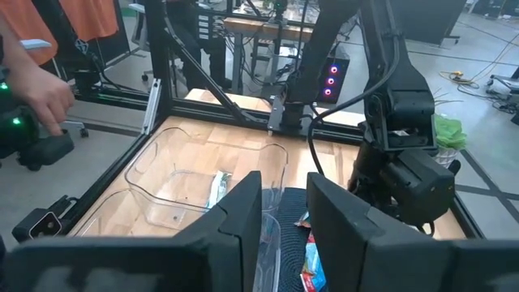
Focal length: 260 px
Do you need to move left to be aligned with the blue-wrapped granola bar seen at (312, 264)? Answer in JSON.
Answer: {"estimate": false}
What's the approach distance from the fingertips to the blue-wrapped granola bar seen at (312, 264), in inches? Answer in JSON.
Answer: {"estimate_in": 9.0}
